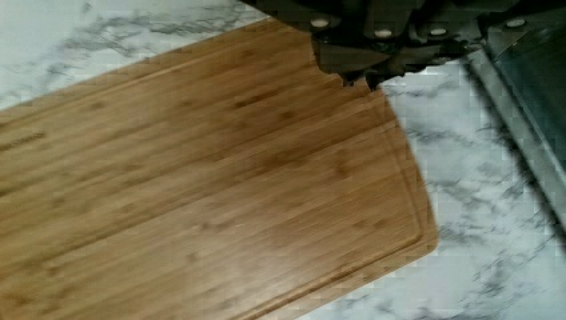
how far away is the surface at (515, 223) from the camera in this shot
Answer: Along the camera's viewing axis, the surface at (515, 223) is 43.4 centimetres out.
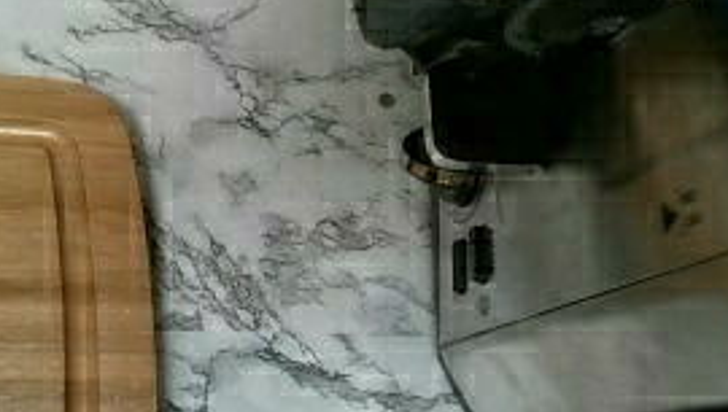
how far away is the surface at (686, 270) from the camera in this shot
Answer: Along the camera's viewing axis, the surface at (686, 270) is 15.1 centimetres out.
